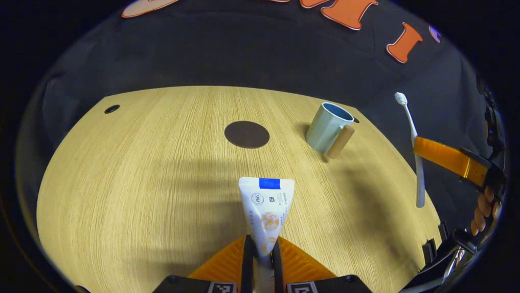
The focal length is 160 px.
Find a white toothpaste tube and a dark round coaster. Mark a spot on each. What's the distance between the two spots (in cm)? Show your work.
White toothpaste tube: pixel (266, 212), depth ~ 10.5 cm
Dark round coaster: pixel (246, 134), depth ~ 38.0 cm
Gap across the image ~ 13.2 cm
Depth gap = 38.0 - 10.5 = 27.5 cm
Distance = sqrt(gap across the image**2 + depth gap**2) = sqrt(13.2**2 + 27.5**2) = 30.5 cm
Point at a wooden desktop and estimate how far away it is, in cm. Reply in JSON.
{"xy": [149, 186], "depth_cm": 24.0}
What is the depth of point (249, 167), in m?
0.32
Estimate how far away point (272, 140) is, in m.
0.39
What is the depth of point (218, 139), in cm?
35.3
